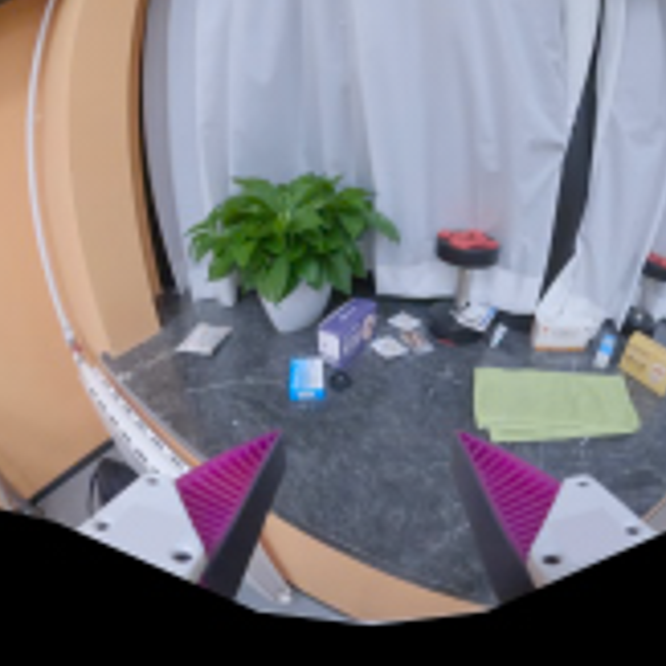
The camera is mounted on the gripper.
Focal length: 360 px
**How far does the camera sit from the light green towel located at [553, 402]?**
It's about 65.0 centimetres away.

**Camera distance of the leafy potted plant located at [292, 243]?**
Somewhere near 73.3 centimetres.

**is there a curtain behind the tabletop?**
Yes, a pale curtain hangs behind it.

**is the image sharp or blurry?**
It's rather blurry, with fine details and small text hard to make out.

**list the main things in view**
potted plant, purple box, blue and white box, green cloth, small packets, red-topped stand, tissue box, yellow box, curtains, gripper fingers

